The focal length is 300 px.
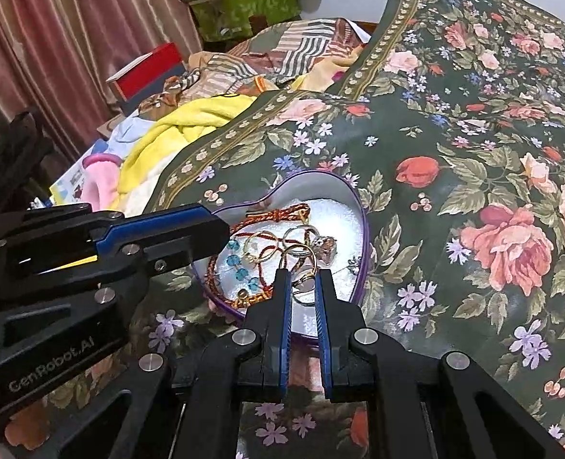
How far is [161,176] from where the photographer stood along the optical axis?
268 mm

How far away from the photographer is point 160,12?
120.3 centimetres

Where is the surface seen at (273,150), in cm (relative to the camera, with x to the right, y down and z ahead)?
(-0.7, -6.2, 23.0)

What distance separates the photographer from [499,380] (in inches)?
4.20

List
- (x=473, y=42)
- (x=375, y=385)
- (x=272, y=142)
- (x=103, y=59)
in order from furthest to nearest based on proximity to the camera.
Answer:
(x=103, y=59)
(x=473, y=42)
(x=272, y=142)
(x=375, y=385)

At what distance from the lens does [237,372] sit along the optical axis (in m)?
0.07

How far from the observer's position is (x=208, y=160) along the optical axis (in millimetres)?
250

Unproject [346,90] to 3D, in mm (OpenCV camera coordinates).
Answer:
(89, -196, 381)

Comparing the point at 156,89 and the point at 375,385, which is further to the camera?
the point at 156,89

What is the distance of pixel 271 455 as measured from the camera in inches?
4.73

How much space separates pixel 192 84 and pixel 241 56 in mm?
240

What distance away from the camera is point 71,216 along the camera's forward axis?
0.406 ft

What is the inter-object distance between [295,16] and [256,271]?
66.21 inches

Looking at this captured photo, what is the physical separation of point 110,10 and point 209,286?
5.631 ft

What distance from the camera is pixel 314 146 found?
22.5 centimetres

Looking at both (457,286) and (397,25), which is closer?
(457,286)

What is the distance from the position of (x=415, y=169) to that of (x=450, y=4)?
1.502 ft

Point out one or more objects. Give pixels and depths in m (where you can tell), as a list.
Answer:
- dark green floral cloth [500, 158]: 0.158 m
- red box [149, 74]: 0.885 m
- red-gold braided cord [281, 218]
